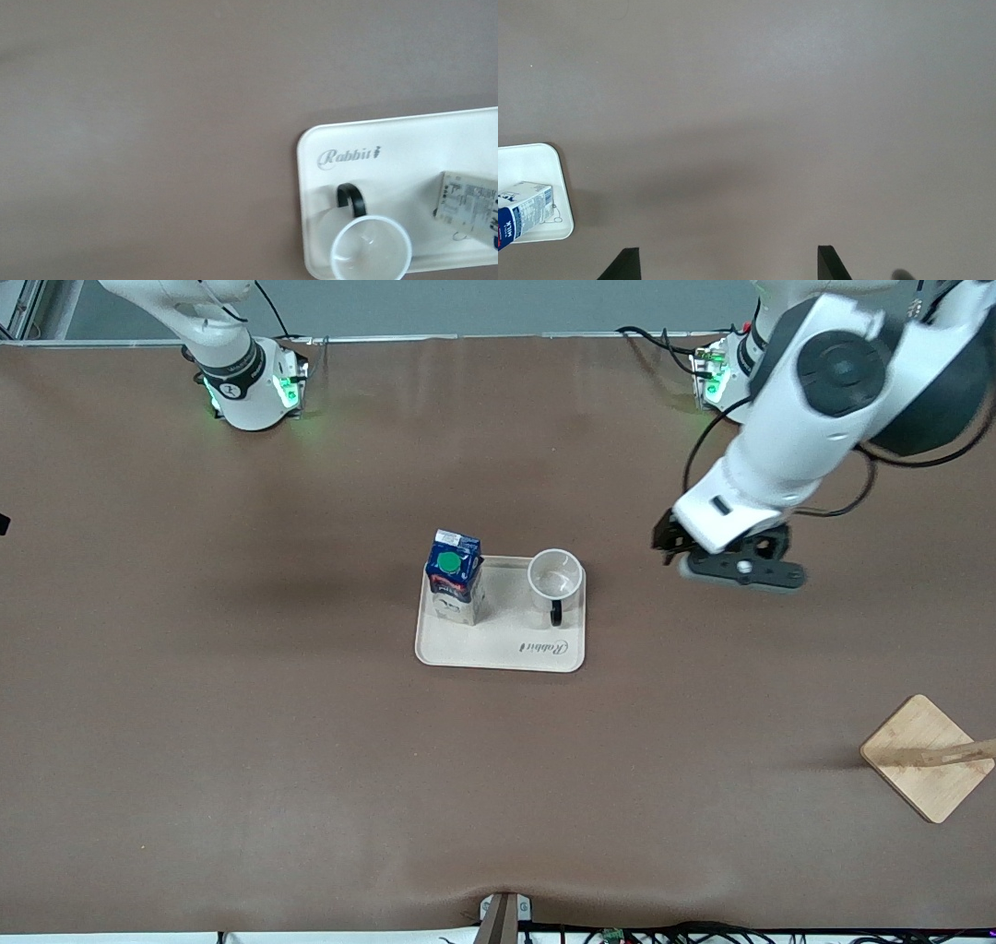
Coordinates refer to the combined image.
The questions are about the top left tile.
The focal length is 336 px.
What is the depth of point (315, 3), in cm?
43.8
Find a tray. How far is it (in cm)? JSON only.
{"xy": [394, 141], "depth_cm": 46.0}
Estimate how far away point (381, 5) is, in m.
0.438
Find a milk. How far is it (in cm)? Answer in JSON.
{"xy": [471, 206], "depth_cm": 41.0}
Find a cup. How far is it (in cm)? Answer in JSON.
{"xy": [370, 254], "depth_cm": 47.1}
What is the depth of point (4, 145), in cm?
46.2
